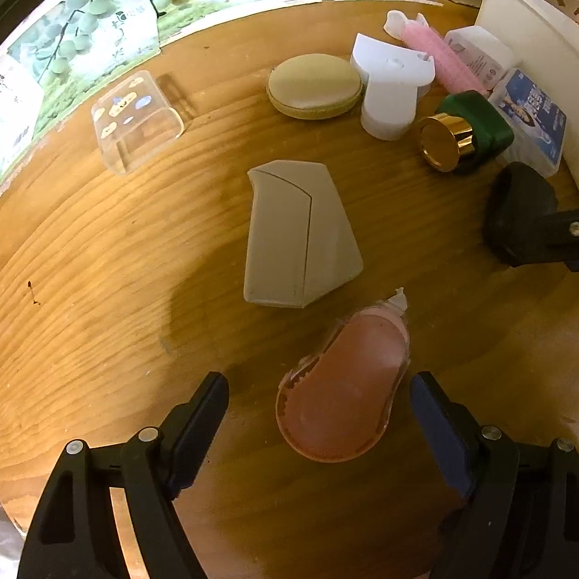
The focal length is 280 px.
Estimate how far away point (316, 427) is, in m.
0.11
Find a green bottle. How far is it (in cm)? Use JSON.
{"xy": [476, 119], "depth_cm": 9.9}
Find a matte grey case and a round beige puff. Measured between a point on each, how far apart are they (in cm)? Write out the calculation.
Matte grey case: at (297, 233), depth: about 10.4 cm
Round beige puff: at (313, 86), depth: about 12.0 cm
Offset in the image plane: about 8.9 cm
Depth offset = 12.0 - 10.4 = 1.6 cm
Straight-line distance = sqrt(offset in the image plane^2 + depth offset^2) = sqrt(8.9^2 + 1.6^2) = 9.0 cm
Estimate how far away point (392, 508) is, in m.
0.12
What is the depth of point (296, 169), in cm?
10.5
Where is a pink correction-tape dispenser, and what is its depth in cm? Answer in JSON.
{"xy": [343, 385], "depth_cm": 10.8}
